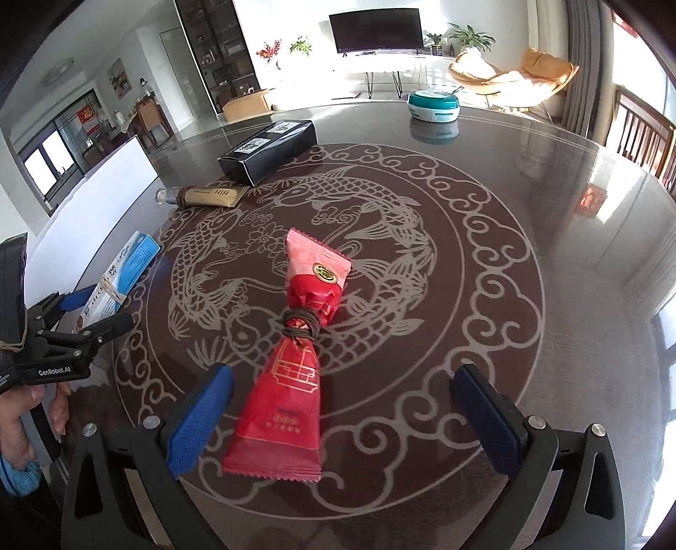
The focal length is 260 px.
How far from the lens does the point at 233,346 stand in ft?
0.48

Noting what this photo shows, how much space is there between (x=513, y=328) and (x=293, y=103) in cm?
297.6

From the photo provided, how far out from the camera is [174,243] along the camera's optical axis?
0.22 meters

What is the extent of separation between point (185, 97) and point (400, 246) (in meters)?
5.16

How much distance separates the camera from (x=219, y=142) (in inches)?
15.26

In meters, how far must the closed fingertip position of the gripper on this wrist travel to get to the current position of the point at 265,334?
0.05

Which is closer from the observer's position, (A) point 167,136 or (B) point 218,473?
(B) point 218,473

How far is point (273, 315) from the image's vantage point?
0.15m

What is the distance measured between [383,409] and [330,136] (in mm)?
311

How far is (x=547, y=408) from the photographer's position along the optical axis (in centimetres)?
9.3

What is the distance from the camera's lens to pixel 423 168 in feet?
0.71

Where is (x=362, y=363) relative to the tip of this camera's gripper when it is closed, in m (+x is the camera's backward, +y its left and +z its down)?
(0.000, -0.009, 0.001)

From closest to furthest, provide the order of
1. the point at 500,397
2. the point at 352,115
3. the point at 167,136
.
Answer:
the point at 500,397 → the point at 352,115 → the point at 167,136

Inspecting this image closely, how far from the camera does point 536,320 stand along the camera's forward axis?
121mm

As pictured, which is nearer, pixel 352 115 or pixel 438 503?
pixel 438 503

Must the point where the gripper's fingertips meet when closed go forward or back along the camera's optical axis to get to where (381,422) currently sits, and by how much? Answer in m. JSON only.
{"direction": "back", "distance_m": 0.019}

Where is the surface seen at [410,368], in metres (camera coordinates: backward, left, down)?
(-0.123, -0.033, 0.039)

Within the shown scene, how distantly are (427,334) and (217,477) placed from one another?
140 millimetres

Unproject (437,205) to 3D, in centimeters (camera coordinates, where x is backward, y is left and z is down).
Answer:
(-18.5, -7.3, -6.5)

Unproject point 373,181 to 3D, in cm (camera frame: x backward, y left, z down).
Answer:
(-21.5, -2.7, -9.6)

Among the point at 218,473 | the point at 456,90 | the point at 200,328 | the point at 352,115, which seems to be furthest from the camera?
the point at 456,90

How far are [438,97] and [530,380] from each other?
337 mm

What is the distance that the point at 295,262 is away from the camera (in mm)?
129

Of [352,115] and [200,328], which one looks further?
[352,115]

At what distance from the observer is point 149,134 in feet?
8.93

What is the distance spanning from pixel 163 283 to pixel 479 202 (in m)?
0.28

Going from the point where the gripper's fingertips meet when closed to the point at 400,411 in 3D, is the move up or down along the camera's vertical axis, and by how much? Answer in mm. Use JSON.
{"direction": "down", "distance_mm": 21}
